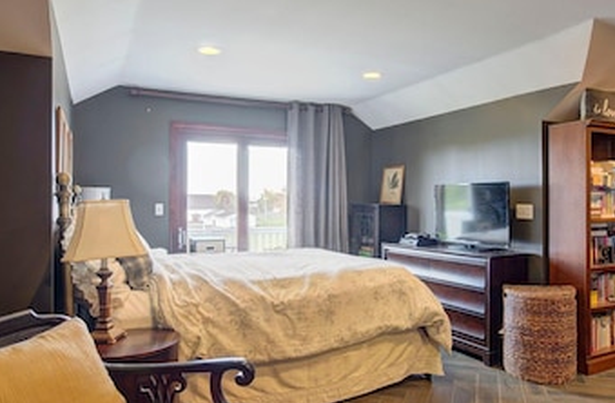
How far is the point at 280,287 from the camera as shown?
9.44 ft

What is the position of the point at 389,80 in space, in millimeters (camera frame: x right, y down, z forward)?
(820, -1183, 4581)

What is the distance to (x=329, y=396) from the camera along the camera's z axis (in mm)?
2929

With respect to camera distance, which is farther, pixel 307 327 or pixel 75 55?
pixel 75 55

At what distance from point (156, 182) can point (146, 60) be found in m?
1.47

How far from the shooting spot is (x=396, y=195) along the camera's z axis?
563 cm

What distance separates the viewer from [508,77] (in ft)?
12.6

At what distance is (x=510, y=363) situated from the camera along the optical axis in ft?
11.0

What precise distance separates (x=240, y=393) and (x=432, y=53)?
285 cm

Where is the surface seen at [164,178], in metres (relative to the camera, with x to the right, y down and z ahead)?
(-1.50, -0.24, 5.18)

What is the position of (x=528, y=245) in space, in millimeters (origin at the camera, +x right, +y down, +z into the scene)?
(1889, 377, 3853)

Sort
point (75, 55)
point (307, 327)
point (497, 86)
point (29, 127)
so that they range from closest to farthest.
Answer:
point (29, 127)
point (307, 327)
point (75, 55)
point (497, 86)

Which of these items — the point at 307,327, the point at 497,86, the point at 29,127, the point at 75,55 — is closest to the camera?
the point at 29,127

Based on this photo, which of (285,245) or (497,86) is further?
(285,245)

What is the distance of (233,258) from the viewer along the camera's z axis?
3.60 m

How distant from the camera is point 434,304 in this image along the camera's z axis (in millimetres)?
3164

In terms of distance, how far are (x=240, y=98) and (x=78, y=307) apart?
3.27 metres

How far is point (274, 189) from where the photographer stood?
574cm

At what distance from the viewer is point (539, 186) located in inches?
148

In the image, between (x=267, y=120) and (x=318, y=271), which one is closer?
(x=318, y=271)

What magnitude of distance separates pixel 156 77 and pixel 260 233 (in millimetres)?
2066

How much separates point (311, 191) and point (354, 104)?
1179 mm

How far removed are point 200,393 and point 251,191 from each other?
3154mm
